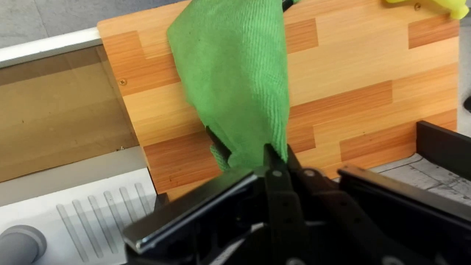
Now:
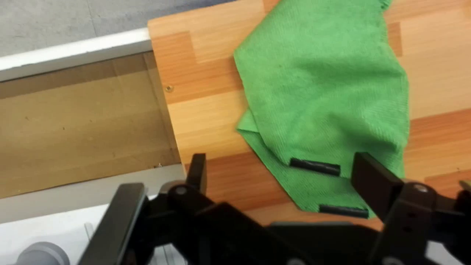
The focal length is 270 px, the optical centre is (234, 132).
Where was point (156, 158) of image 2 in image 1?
[118, 142]
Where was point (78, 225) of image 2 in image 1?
[50, 207]
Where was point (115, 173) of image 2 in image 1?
[80, 159]
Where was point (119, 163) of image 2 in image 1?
[83, 149]
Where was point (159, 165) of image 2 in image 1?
[121, 148]
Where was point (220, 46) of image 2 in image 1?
[165, 43]
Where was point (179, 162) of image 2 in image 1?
[138, 145]
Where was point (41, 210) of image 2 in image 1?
[13, 198]
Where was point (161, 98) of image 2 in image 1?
[116, 88]
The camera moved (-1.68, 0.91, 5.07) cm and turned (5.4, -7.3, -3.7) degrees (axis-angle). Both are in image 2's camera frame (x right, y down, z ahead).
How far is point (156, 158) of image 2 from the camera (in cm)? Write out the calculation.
In image 1: (118, 142)
Lens distortion: small
Corrected for the turn = (118, 142) rotated by (-5.4, 7.3, 3.7) degrees = (155, 160)
Parallax in y = 160 - 158 = 2 px, too small to triangulate
Estimated depth: about 36.9 cm
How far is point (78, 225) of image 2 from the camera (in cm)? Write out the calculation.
In image 1: (50, 207)
Lens distortion: small
Corrected for the turn = (50, 207) rotated by (-5.4, 7.3, 3.7) degrees = (87, 218)
Parallax in x = 87 - 78 = 9 px, too small to triangulate
Estimated depth: about 28.0 cm
